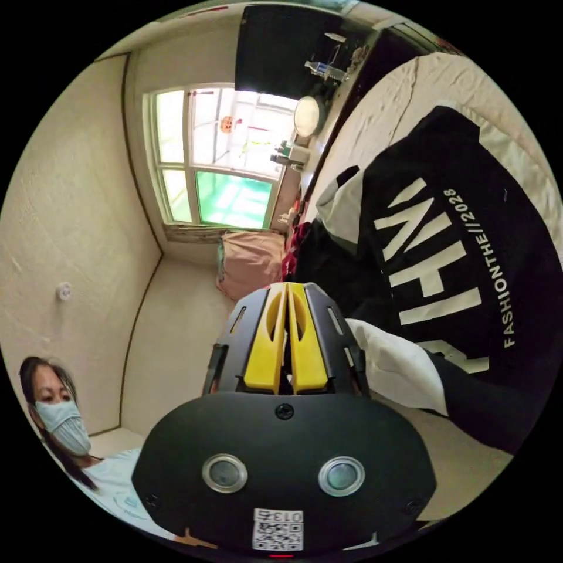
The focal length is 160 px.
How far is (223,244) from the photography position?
73.74 inches

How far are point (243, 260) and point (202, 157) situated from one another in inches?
46.44

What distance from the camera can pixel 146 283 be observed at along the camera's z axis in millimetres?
2022

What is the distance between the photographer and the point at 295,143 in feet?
3.218

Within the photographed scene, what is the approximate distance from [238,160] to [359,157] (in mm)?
1394

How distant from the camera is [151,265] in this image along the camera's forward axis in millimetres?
2081

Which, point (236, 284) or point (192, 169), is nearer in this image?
point (192, 169)

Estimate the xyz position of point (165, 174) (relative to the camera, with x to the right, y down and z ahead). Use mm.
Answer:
(-1312, -1242, 1308)

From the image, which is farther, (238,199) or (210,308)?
(210,308)

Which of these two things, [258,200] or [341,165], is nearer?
[341,165]

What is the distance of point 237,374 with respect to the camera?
0.061m

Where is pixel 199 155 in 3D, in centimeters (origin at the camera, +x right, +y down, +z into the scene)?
(-82.2, -128.1, 119.9)

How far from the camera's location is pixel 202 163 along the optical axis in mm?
1277

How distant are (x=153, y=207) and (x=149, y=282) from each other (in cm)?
118.6

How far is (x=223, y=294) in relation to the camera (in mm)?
2402

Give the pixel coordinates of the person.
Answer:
(64, 422)

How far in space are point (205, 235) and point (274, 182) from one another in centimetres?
110.7

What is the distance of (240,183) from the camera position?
1.488m
